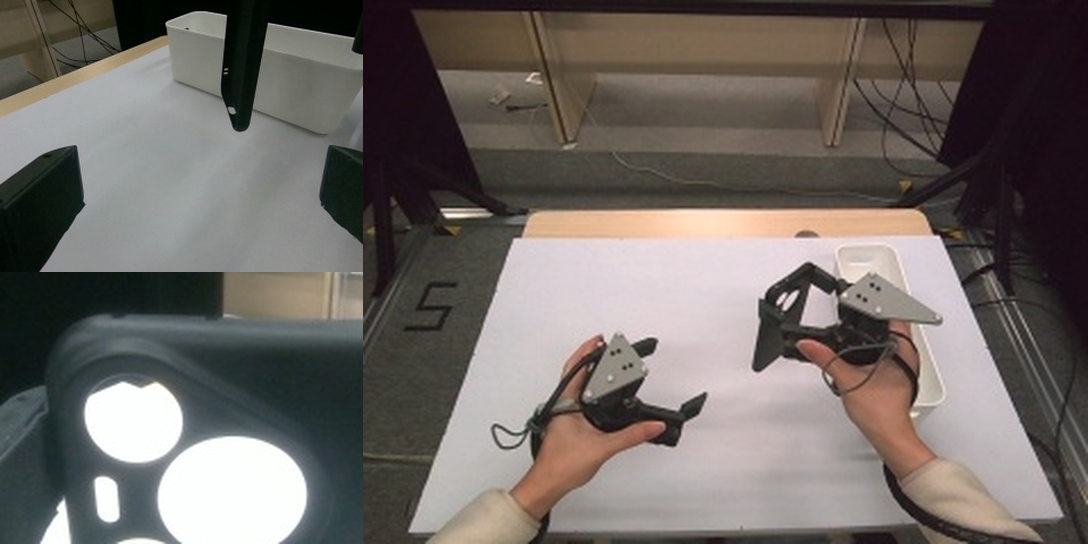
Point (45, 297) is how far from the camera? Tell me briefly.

It's roughly 1.33 meters from the lens.

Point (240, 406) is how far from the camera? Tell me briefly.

It's roughly 0.08 meters from the lens.

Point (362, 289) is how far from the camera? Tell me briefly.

It's roughly 1.58 meters from the lens.

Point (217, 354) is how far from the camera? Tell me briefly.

It's roughly 0.08 meters from the lens.

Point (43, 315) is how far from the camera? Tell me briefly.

It's roughly 1.35 meters from the lens.

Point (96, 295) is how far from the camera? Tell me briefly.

It's roughly 1.47 meters from the lens.

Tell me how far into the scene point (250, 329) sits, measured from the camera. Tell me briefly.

It's roughly 0.08 meters from the lens.

